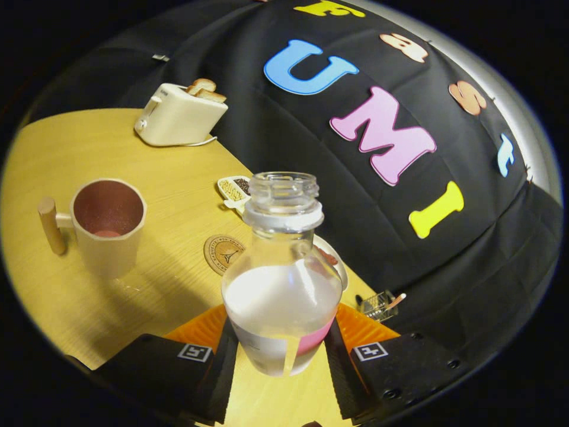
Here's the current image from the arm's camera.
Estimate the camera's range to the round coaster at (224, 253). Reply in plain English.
Looking through the camera, the round coaster at (224, 253) is about 30.6 centimeters away.
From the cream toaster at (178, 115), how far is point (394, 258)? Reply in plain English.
The distance separating the cream toaster at (178, 115) and point (394, 258) is roughly 97.1 centimeters.
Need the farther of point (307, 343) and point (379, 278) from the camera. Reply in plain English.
Comparing point (379, 278) and point (307, 343), the more distant object is point (379, 278).
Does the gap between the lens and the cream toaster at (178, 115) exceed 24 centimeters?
yes
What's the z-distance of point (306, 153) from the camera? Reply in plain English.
The distance from the camera to point (306, 153) is 66.5 centimeters.
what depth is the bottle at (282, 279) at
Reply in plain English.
The distance from the camera to the bottle at (282, 279) is 8.2 centimeters.
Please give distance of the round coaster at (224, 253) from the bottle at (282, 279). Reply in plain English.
The straight-line distance between the round coaster at (224, 253) and the bottle at (282, 279) is 24.8 centimeters.
